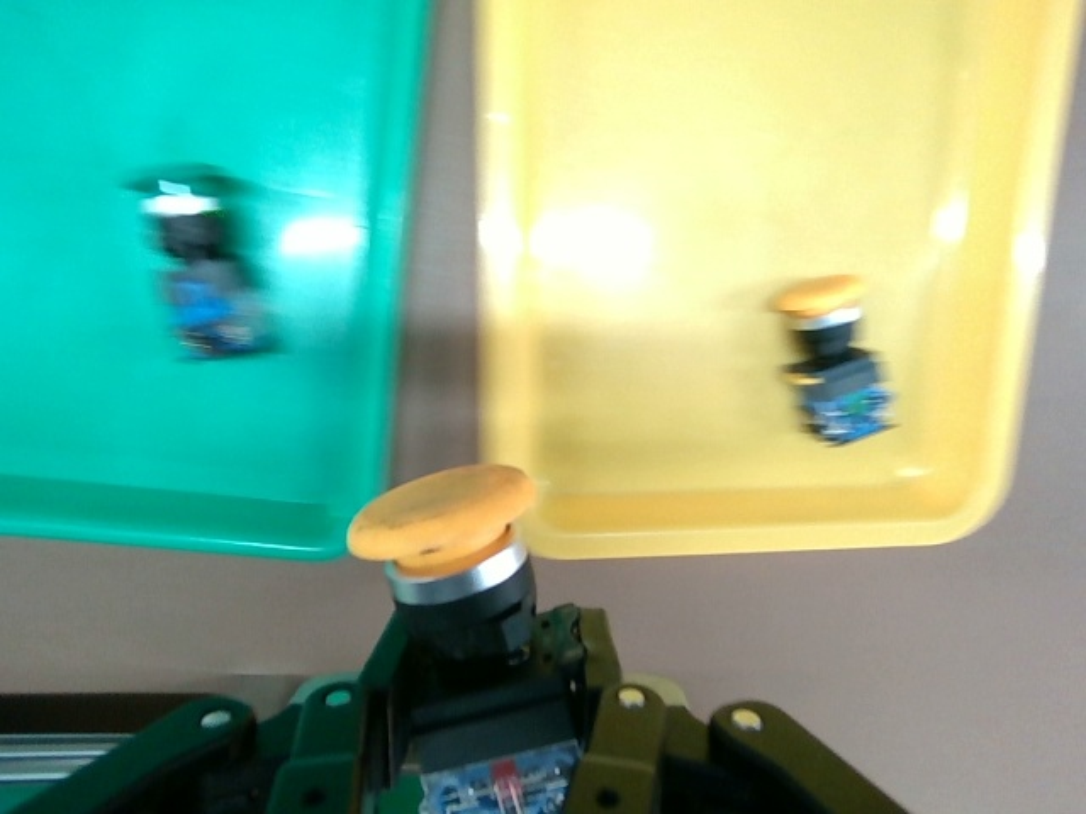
Does the yellow-orange-capped push-button at (x=438, y=524) fit in 2 centimeters of space side to side? Answer in JSON.
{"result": false}
Which is the more faraway one, the green tray at (x=141, y=445) or the yellow-orange-capped push-button at (x=438, y=524)? Answer in JSON.
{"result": "green tray"}
From the green tray at (x=141, y=445), how far is the yellow-orange-capped push-button at (x=438, y=524) (centimetres)? Answer in JSON.
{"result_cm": 24.9}
